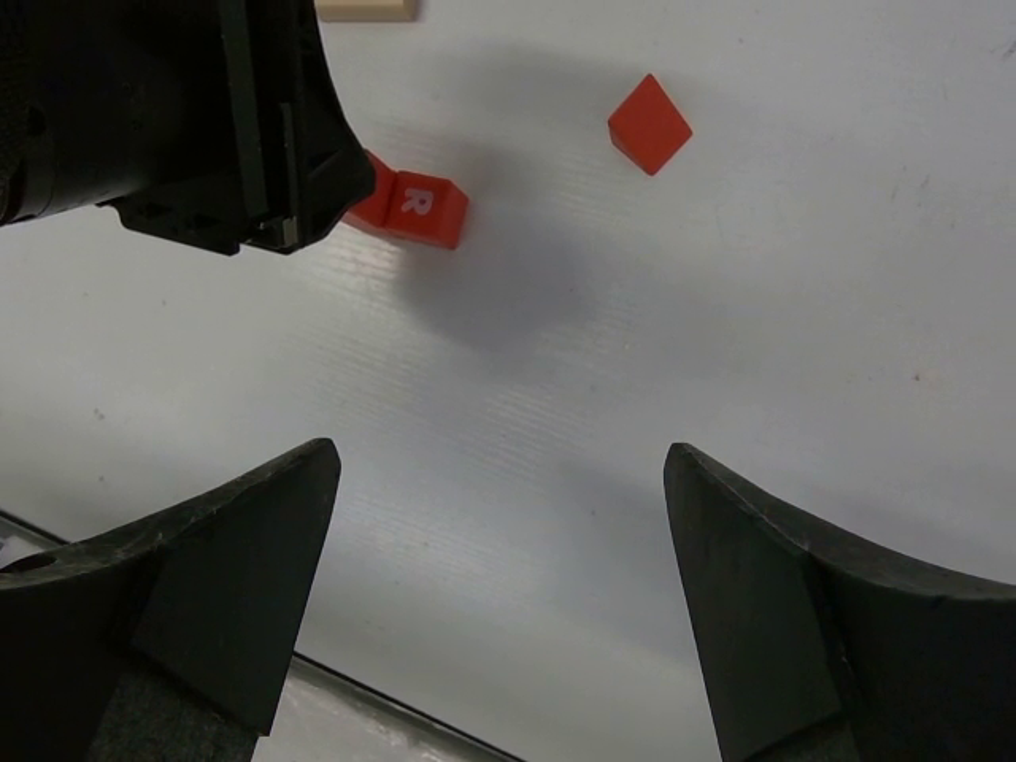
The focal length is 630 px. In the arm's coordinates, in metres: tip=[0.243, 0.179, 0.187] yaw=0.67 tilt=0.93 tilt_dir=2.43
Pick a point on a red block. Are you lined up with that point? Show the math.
Red block: at (651, 130)
Spot straight below the gripper: (597, 428)
Error right in the image ≈ 0.028 m
Error up in the image ≈ 0.144 m
Image right, in the arm's axes = (cos(yaw), sin(yaw)) = (cos(0.67), sin(0.67)) = (0.784, 0.621)
Image up, in the arm's axes = (-sin(yaw), cos(yaw)) = (-0.621, 0.784)
Move = error right · image right + error up · image up = 0.028 · (0.784, 0.621) + 0.144 · (-0.621, 0.784) = (-0.067, 0.130) m
Goal = tip + move = (0.243, 0.179) + (-0.067, 0.130) = (0.176, 0.309) m
Distance to move = √((-0.067)² + 0.130²) = 0.146 m
Lined up (within 0.02 m)? 0.146 ≥ 0.02, so no
